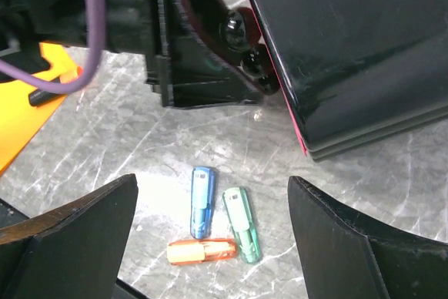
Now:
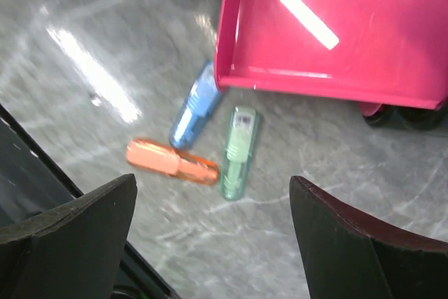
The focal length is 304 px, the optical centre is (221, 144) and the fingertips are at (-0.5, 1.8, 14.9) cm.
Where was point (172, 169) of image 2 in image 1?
[201, 255]
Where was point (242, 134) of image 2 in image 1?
[237, 208]
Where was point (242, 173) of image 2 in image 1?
[251, 237]
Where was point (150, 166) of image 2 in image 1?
[187, 260]
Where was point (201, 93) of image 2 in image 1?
[198, 192]
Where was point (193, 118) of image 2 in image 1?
[201, 212]
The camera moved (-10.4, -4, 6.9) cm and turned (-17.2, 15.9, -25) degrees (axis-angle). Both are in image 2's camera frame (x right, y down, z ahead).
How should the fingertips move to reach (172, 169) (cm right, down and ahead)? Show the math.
Same point in image 1: (201, 255)
Lens distortion: small
With the camera's turn undone = (201, 255) rotated by (17.2, -15.9, 25) degrees = (91, 128)
Shift in x = 91 - 172 = -81 px
Pixels from centre = 91 - 221 = -130 px
Depth = (focal length * move right - pixels from centre * move ahead) / shift = (304 * (-10.4) - (-130) * 6.9) / (-81) = (-3161.6 - (-897)) / (-81) = -2264.6 / (-81) = 28.0 cm
Right of the camera = (x - centre x) * depth / focal length = (172 - 221) * 28.0 / 304 = -4.5 cm
Down from the camera = (y - centre y) * depth / focal length = (169 - 144) * 28.0 / 304 = 2.3 cm
Offset = (right, down, depth) - fingertips = (-4.5, 2.3, 28.0) - (-0.5, 1.8, 14.9) = (-4.0, 0.5, 13.1) cm
Between the fingers? no
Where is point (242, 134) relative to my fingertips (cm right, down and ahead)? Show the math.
Same point in image 1: (237, 208)
Lens distortion: small
With the camera's turn undone = (237, 208) rotated by (17.2, -15.9, 25) degrees = (145, 101)
Shift in x = 145 - 242 = -97 px
Pixels from centre = 145 - 221 = -76 px
Depth = (focal length * move right - pixels from centre * move ahead) / shift = (304 * (-10.4) - (-76) * 6.9) / (-97) = (-3161.6 - (-524.4)) / (-97) = -2637.2 / (-97) = 27.2 cm
Right of the camera = (x - centre x) * depth / focal length = (242 - 221) * 27.2 / 304 = 1.9 cm
Down from the camera = (y - centre y) * depth / focal length = (134 - 144) * 27.2 / 304 = -0.9 cm
Offset = (right, down, depth) - fingertips = (1.9, -0.9, 27.2) - (-0.5, 1.8, 14.9) = (2.4, -2.7, 12.3) cm
Between the fingers? no
